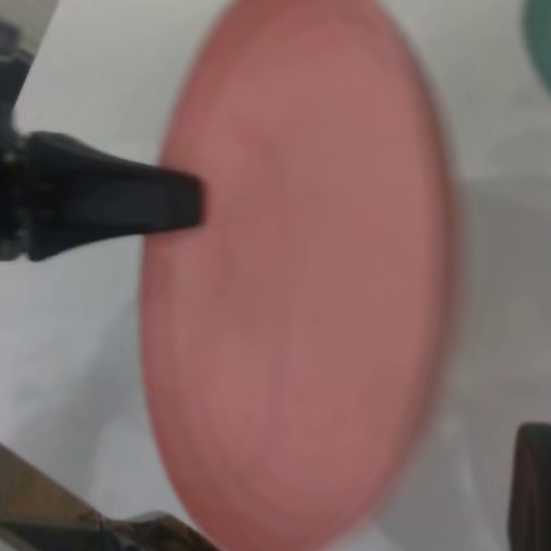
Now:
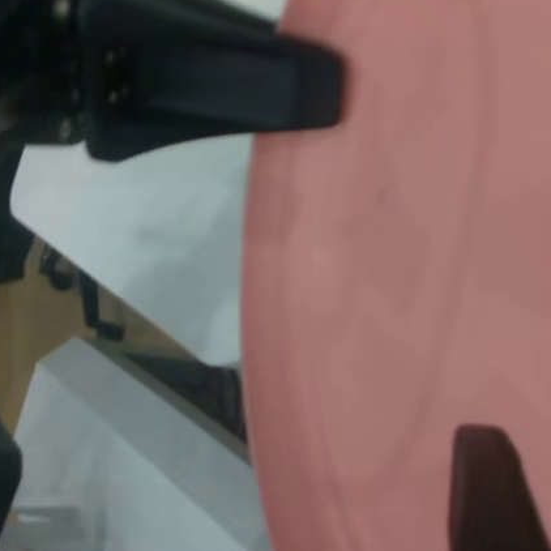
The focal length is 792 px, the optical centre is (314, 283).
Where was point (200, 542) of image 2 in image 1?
out of view
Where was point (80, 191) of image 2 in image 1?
out of view
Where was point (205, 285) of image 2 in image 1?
[110, 442]
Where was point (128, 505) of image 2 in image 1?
out of view
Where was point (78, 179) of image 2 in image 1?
out of view
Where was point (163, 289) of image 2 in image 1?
[67, 447]
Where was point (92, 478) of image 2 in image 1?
out of view
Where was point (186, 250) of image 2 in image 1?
[91, 410]
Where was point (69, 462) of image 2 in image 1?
out of view
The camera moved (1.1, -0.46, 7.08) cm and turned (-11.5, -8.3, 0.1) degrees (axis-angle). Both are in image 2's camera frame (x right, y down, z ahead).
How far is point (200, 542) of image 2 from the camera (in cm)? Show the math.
Same point in image 1: out of view, so can't triangulate
Depth ≈ 112.0 cm
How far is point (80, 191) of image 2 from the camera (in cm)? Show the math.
Same point in image 1: out of view, so can't triangulate
Depth ≈ 67.9 cm
